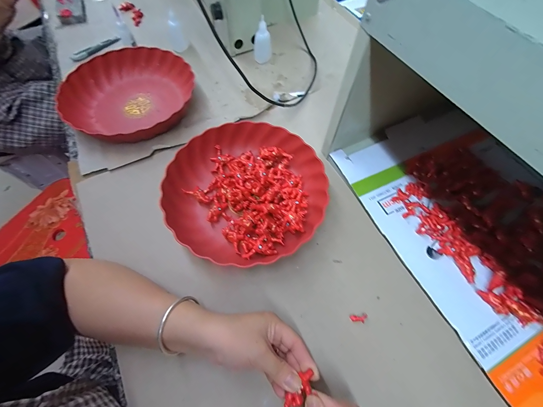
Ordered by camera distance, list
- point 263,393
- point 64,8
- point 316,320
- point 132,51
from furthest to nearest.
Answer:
1. point 64,8
2. point 132,51
3. point 316,320
4. point 263,393

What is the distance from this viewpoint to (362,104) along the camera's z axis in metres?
0.361

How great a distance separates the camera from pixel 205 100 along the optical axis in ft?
1.715

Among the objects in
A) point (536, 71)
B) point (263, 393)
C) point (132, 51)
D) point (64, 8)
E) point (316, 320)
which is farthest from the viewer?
point (64, 8)

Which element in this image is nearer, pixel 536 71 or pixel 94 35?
pixel 536 71

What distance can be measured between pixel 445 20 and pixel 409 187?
0.263 metres

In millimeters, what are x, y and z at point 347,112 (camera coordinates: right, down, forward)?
(111, -133, 362)

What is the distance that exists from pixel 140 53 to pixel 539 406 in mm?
838

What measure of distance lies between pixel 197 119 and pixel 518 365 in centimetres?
61.1

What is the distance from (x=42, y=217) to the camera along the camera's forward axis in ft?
2.083

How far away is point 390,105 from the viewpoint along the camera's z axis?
43.4cm

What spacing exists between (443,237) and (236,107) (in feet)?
1.441

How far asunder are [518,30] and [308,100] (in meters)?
0.373

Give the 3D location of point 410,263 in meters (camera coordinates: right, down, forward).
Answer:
(0.202, 0.087, 0.359)

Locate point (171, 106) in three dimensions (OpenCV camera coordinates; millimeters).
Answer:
(-211, -205, 522)

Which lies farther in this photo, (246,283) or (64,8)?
(64,8)

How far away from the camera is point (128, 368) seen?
0.304m

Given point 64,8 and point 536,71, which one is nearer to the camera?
point 536,71

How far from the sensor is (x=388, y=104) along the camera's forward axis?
0.432 meters

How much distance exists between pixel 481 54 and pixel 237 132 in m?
0.333

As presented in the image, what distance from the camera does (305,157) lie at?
0.416 meters

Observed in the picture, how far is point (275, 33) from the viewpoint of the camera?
0.643 meters

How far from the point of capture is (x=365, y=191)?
0.408 meters
